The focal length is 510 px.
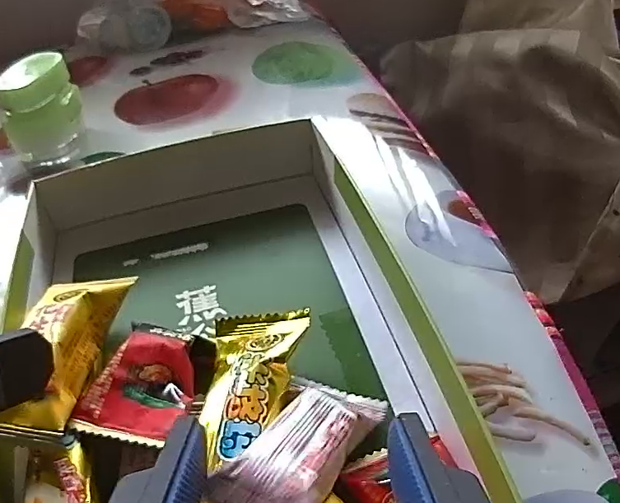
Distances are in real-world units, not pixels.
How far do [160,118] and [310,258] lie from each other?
0.186 meters

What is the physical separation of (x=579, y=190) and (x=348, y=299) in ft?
1.269

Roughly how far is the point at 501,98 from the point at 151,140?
1.224 ft

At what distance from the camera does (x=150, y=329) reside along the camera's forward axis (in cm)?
17.1

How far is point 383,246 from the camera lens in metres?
0.185

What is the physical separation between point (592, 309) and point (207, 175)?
471mm

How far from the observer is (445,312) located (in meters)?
0.203

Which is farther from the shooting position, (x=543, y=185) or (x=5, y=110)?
(x=543, y=185)

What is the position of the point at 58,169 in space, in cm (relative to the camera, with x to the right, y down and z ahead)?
(-16.6, -5.7, 30.4)

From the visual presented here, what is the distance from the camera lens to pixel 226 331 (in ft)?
0.610

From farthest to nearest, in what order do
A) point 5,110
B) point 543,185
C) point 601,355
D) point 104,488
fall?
point 601,355
point 543,185
point 5,110
point 104,488

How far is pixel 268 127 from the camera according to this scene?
247mm

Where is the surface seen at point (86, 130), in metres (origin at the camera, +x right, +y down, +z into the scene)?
(-0.162, -0.092, 0.340)

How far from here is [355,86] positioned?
0.355 m

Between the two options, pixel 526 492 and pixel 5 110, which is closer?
pixel 526 492

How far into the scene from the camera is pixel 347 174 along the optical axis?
21.4 centimetres

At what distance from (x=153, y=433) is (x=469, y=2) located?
2.053 feet

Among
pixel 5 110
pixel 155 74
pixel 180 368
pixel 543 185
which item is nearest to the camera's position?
pixel 180 368

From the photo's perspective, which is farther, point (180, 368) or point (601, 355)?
point (601, 355)

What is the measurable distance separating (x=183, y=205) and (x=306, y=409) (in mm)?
152

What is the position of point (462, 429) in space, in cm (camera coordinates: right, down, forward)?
(4.6, 5.2, 14.0)

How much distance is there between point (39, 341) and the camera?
0.389 ft

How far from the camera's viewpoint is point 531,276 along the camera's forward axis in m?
0.503
